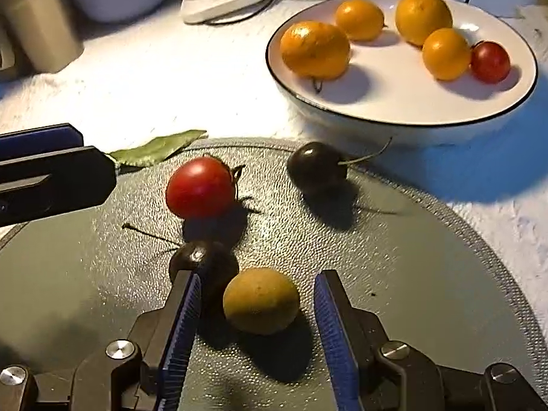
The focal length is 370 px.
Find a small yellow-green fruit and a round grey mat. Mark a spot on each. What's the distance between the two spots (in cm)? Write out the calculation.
Small yellow-green fruit: pixel (260, 301), depth ≈ 12.4 cm
Round grey mat: pixel (413, 271), depth ≈ 14.0 cm
Difference in the image plane ≈ 6.3 cm
Depth difference = 14.0 - 12.4 = 1.6 cm
Distance = sqrt(difference in the image plane^2 + depth difference^2) = sqrt(6.3^2 + 1.6^2) = 6.5 cm
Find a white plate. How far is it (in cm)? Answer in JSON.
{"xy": [401, 102], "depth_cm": 20.8}
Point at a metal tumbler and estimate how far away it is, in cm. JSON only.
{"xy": [33, 12], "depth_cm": 30.6}
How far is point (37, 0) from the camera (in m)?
0.300
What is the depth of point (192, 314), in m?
0.103
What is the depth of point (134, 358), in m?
0.074
